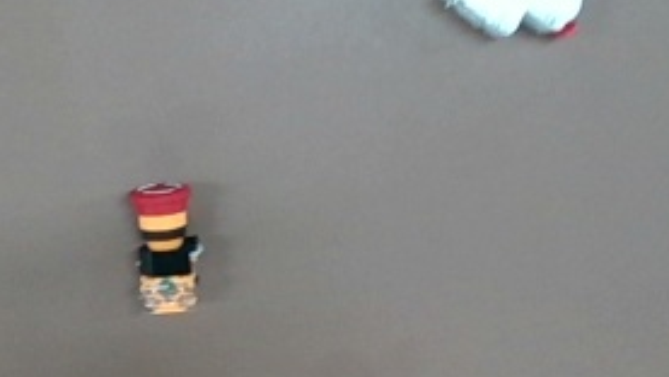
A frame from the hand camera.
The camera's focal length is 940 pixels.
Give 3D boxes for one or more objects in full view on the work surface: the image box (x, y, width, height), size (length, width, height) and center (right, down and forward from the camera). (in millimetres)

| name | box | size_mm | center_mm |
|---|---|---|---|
| toy figure | [130, 184, 73, 130] | [77, 37, 30] | [-102, 35, 573] |

